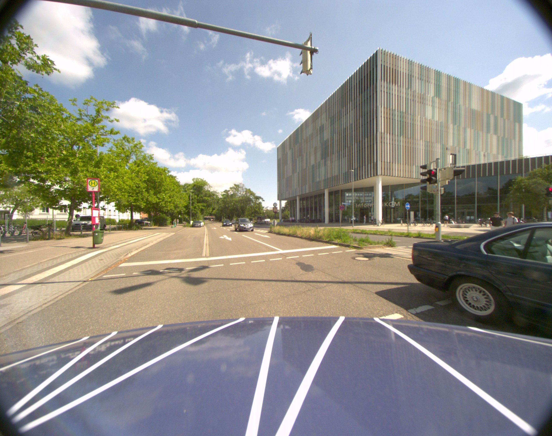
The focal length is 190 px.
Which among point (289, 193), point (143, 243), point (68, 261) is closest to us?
point (68, 261)

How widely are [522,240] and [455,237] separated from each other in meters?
0.69

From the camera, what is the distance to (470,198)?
1308 inches

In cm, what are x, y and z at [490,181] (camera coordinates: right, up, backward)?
(3505, 630, -3182)

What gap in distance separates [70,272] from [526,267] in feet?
34.1

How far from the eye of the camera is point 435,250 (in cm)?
337

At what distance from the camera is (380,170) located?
30.5 metres

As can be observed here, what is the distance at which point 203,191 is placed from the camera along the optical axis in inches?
2790

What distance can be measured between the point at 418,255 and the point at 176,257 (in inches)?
348

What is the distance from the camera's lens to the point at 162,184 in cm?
2750

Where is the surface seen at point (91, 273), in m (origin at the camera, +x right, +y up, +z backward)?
(-5.84, -1.66, -6.09)

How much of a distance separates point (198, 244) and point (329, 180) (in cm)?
3602

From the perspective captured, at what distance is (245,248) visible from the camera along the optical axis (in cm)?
1102

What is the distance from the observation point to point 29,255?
797 centimetres

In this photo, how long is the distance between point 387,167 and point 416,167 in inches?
252

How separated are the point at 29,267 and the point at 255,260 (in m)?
7.29

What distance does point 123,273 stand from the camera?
6.31 metres

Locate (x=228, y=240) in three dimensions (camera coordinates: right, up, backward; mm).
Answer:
(-3793, -1584, -15070)

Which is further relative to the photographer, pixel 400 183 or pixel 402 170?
pixel 400 183

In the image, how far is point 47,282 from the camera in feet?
17.2

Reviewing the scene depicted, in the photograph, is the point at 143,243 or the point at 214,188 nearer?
the point at 143,243

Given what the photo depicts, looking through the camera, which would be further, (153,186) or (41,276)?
(153,186)

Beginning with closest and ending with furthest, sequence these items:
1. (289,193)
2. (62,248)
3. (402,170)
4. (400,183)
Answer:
(62,248), (402,170), (400,183), (289,193)
